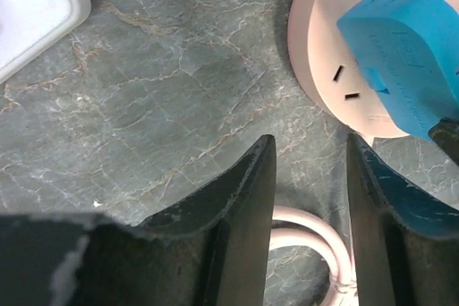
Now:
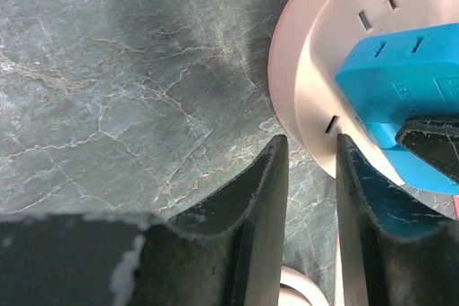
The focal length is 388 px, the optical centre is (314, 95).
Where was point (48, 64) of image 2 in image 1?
[144, 15]
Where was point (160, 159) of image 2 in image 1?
[224, 94]
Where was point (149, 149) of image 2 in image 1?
[216, 85]
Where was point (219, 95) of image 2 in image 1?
[269, 42]
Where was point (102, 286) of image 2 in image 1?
on the gripper
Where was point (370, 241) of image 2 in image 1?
on the gripper
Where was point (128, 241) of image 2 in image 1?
on the gripper
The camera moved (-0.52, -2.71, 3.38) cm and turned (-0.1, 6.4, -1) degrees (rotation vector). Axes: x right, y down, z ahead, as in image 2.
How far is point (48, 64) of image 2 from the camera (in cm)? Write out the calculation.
In image 1: (144, 15)
Lens distortion: small
Corrected for the turn = (144, 15) rotated by (0.1, -6.4, 1) degrees = (91, 6)
Disparity in y = 6 - 64 = -58 px
Pixels from centre = 6 - 95 = -89 px
Depth = (focal length * move down - pixels from centre * move ahead) / disparity = (388 * (-2.71) - (-89) * 3.38) / (-58) = (-1051.48 - (-300.82)) / (-58) = -750.66 / (-58) = 12.9 cm
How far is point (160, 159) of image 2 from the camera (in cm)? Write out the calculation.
In image 1: (224, 94)
Lens distortion: small
Corrected for the turn = (224, 94) rotated by (0.1, -6.4, 1) degrees = (177, 91)
Disparity in y = 91 - 159 = -68 px
Pixels from centre = 91 - 95 = -4 px
Depth = (focal length * move down - pixels from centre * move ahead) / disparity = (388 * (-2.71) - (-4) * 3.38) / (-68) = (-1051.48 - (-13.52)) / (-68) = -1037.96 / (-68) = 15.3 cm
